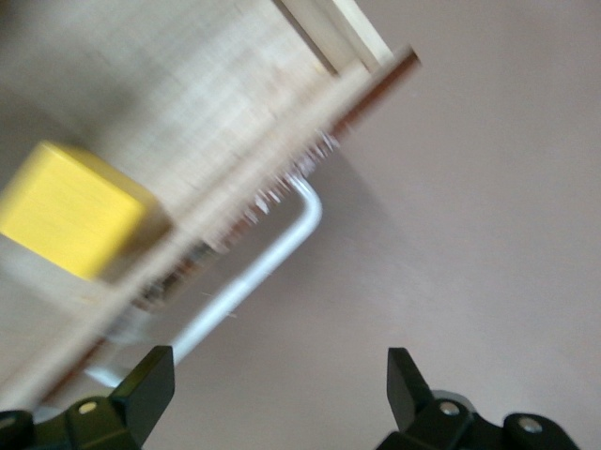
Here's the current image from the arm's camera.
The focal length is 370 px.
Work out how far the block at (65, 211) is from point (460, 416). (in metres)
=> 0.185 metres.
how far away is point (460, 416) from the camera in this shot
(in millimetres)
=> 102 millimetres.
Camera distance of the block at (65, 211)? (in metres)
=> 0.174 metres.
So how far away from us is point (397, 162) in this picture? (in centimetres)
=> 38.2 centimetres.
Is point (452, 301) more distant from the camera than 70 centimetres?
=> No.
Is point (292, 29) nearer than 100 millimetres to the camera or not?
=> No.
